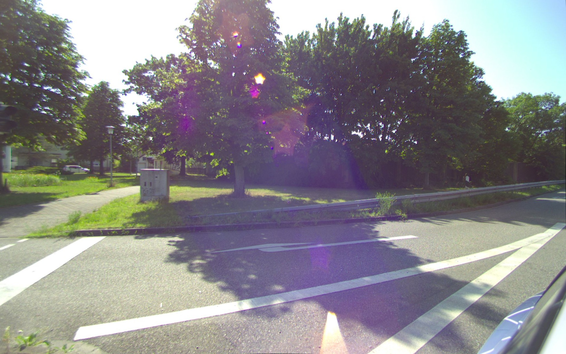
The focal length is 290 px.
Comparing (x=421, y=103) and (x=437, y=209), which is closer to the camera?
(x=437, y=209)

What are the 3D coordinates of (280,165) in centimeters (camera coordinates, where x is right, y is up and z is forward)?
(9, 66, 2515)

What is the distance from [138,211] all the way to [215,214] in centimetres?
272

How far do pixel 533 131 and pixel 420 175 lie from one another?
1784 centimetres

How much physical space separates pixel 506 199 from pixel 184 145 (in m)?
16.1

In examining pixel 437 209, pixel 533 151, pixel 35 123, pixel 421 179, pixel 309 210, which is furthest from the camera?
pixel 533 151

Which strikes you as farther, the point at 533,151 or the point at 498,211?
the point at 533,151

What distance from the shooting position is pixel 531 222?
359 inches

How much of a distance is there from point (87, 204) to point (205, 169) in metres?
34.6

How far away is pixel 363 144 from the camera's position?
19.5 meters

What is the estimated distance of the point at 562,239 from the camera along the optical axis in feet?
21.9

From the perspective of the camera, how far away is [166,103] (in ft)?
37.9

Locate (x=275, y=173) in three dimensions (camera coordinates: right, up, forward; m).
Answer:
(-0.33, 0.00, 24.44)

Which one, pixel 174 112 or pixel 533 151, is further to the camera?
pixel 533 151

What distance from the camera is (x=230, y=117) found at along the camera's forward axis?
12.2 m

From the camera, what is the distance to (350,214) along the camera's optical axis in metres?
9.44

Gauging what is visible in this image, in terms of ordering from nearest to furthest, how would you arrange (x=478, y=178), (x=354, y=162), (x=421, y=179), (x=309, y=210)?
(x=309, y=210), (x=354, y=162), (x=421, y=179), (x=478, y=178)

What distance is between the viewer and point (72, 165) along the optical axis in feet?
162

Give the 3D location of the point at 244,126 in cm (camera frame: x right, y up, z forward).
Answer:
(-129, 165, 1078)

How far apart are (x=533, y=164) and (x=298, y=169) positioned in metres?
28.1

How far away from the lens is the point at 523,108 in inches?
1344

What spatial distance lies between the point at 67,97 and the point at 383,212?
51.3 ft

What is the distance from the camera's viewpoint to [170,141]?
13.4 metres
